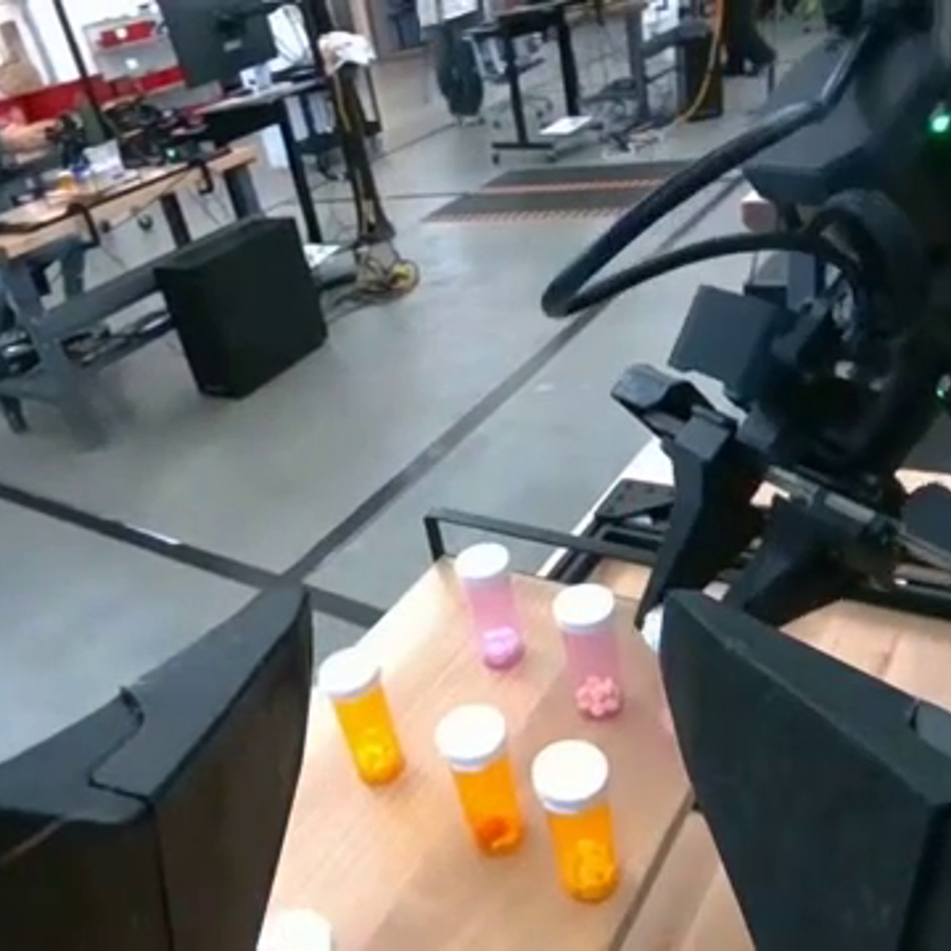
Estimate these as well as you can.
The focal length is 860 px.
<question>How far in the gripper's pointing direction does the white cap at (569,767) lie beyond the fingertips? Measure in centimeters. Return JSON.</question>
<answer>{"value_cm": 15.2}</answer>
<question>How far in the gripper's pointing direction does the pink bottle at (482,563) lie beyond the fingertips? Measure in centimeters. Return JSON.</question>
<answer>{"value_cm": 28.9}</answer>
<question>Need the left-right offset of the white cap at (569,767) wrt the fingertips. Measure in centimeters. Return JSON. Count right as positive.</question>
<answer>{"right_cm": 4.0}</answer>
